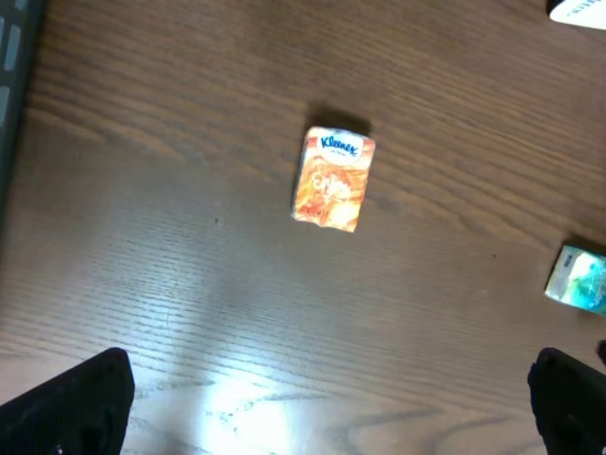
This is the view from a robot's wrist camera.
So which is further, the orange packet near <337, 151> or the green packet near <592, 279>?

green packet

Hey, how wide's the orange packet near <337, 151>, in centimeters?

5.2

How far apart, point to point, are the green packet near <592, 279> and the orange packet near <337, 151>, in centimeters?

27.3

